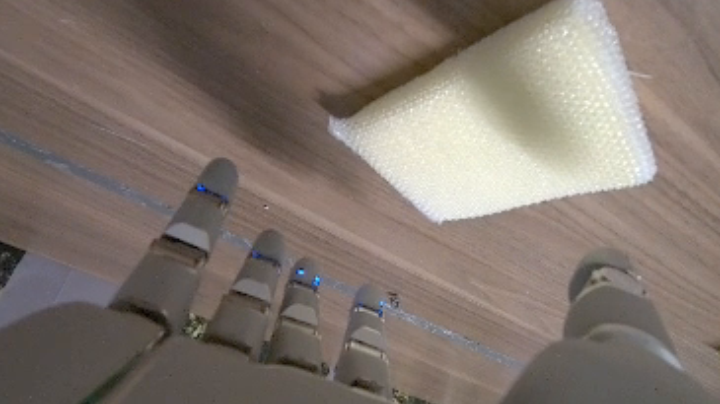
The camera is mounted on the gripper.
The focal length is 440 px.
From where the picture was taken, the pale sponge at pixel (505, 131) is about 16 centimeters away.
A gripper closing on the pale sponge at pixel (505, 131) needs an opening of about 7 centimeters.
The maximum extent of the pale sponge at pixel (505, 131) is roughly 9 centimeters.
